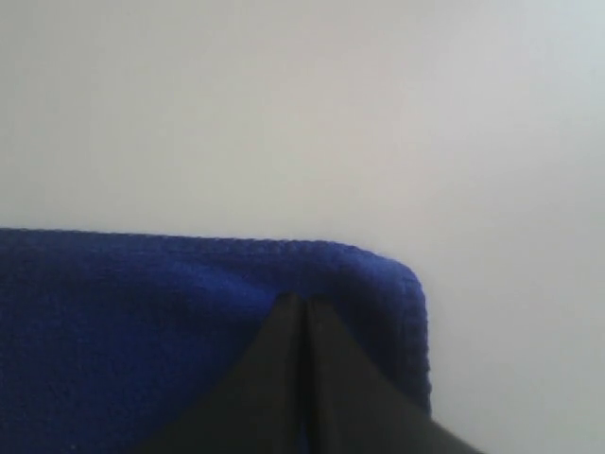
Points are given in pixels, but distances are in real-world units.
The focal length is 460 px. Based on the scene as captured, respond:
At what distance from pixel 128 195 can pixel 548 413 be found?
129 mm

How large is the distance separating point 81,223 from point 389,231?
87 millimetres

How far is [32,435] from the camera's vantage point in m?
0.12

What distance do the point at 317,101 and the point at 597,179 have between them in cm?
8.9

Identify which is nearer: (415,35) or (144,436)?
(144,436)

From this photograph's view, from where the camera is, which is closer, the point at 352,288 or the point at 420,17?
the point at 352,288

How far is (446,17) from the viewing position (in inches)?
6.18

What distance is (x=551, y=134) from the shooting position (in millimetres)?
147

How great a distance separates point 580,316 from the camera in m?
0.13

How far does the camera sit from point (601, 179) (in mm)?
143

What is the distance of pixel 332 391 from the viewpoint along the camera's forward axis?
2.94 inches

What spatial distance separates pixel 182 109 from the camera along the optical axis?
0.468 feet

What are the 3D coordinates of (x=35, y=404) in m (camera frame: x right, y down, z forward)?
(-0.070, 0.053, 0.124)

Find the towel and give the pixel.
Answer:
[143,323]

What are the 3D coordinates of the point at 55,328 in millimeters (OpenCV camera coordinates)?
(-67, 34, 128)

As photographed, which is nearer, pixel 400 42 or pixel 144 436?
pixel 144 436

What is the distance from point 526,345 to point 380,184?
5.9 centimetres

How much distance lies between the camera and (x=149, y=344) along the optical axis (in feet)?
0.42
